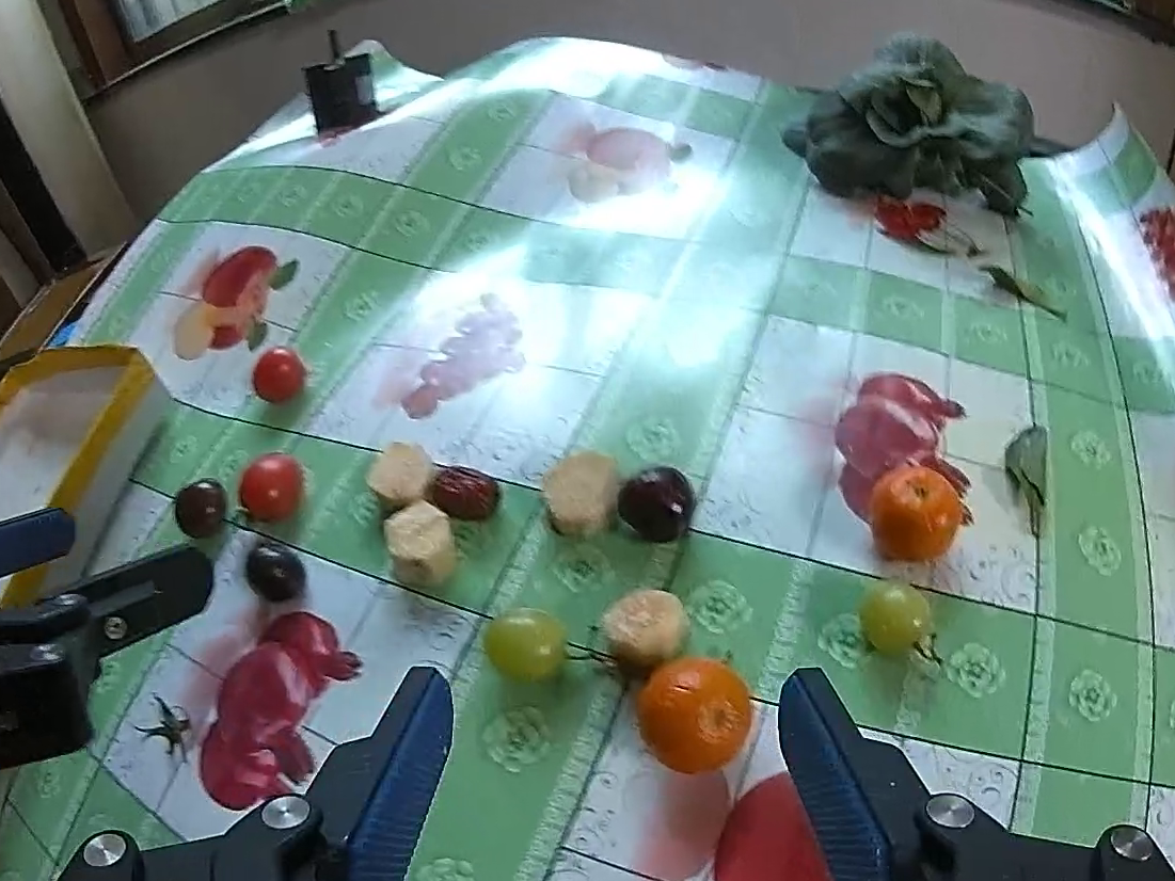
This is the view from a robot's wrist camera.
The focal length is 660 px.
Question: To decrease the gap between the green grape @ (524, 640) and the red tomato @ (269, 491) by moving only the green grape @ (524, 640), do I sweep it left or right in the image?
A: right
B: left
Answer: B: left

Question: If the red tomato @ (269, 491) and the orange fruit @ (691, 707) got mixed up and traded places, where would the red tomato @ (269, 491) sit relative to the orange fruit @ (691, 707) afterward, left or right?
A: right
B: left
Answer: A: right

